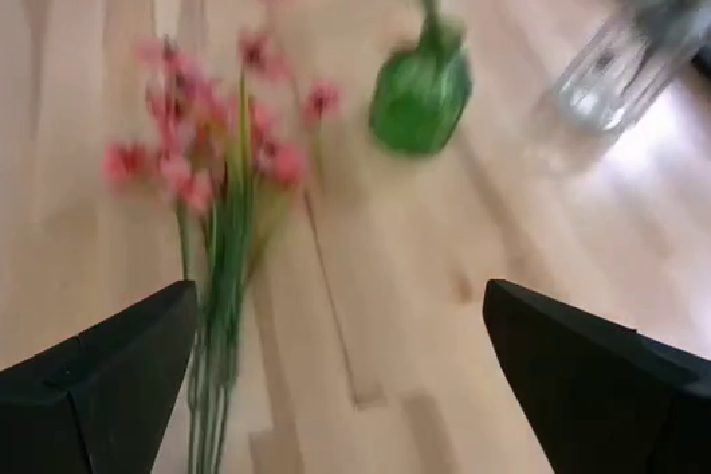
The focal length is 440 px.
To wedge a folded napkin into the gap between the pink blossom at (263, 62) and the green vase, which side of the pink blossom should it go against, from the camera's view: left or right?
right
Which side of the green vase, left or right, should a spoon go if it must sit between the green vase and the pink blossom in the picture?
left
